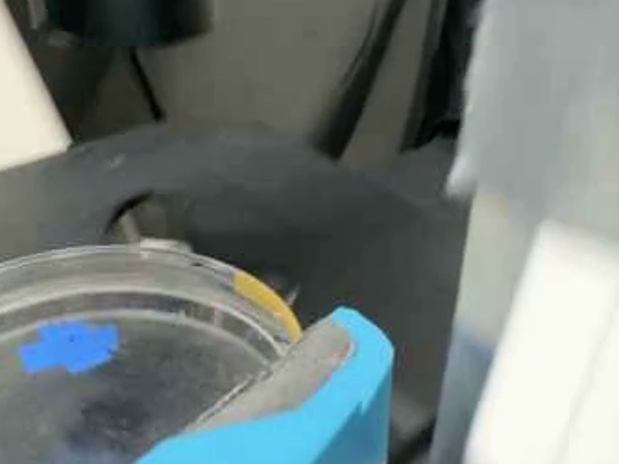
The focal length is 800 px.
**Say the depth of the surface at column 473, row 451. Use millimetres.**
Estimated at 68 millimetres.

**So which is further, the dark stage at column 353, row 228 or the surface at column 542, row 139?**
The dark stage at column 353, row 228, I'd say.

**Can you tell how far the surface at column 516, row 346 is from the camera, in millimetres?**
The surface at column 516, row 346 sits about 64 millimetres away.

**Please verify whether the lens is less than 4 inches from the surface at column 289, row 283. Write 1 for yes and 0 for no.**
0

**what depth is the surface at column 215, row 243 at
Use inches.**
Looks like 10.3 inches.

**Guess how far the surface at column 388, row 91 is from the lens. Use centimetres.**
Roughly 103.8 centimetres from the viewpoint.

